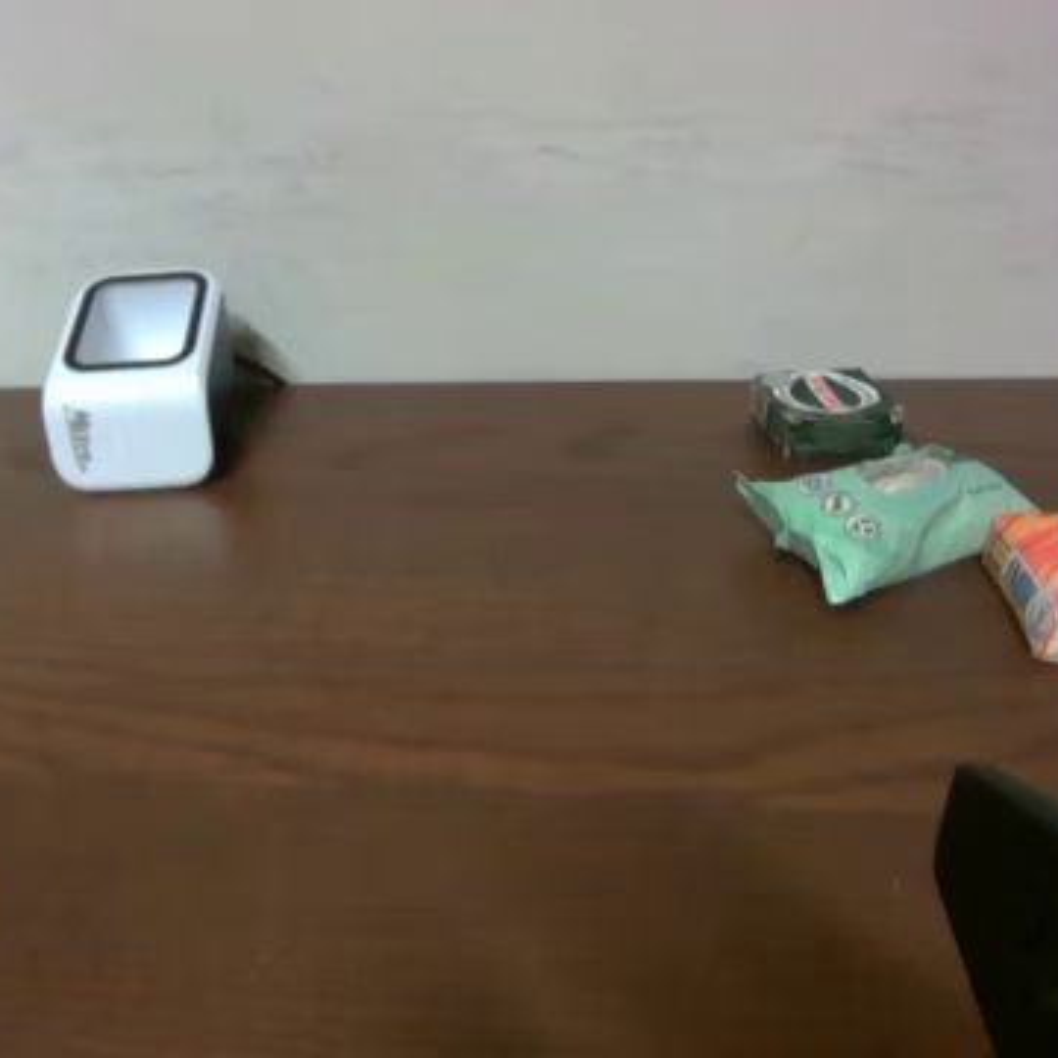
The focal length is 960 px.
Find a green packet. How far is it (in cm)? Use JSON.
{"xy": [891, 515], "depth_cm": 39.5}
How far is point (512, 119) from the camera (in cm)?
53.7
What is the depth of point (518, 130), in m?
0.54
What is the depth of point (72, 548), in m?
0.48
